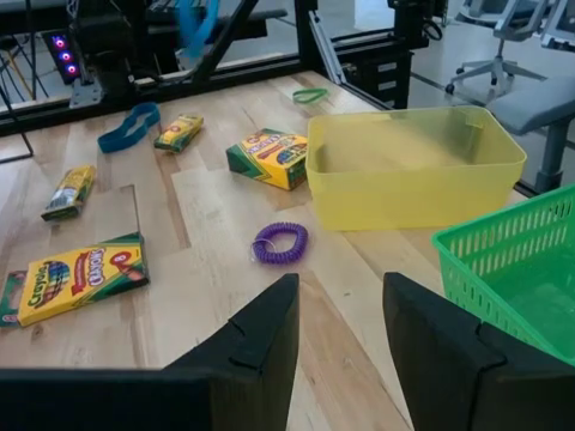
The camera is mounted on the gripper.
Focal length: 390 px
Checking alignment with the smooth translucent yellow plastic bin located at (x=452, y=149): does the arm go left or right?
Right.

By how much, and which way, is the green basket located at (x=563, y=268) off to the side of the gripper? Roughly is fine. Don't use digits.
Nineteen centimetres to the right.

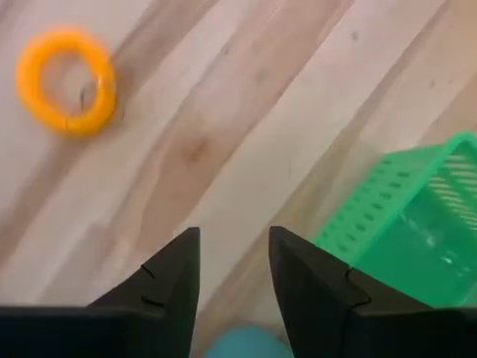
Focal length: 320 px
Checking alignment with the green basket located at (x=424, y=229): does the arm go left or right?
Right.

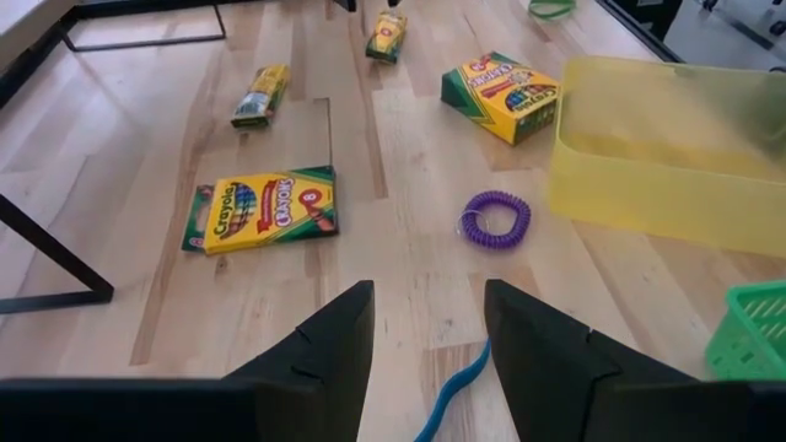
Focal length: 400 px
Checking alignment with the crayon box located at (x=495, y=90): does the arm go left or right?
Right.

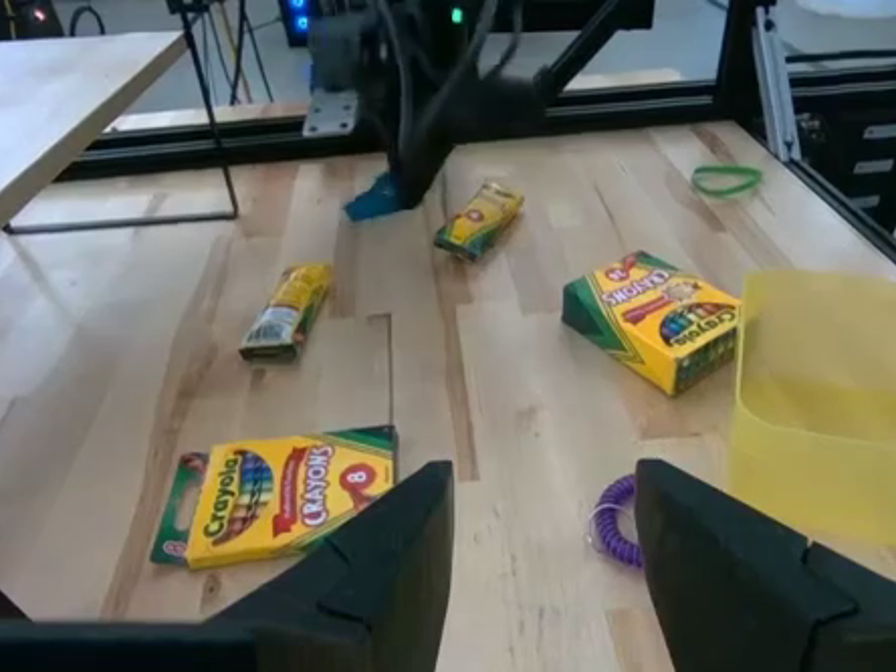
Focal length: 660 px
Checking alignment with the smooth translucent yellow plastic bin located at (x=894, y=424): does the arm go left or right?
Right.

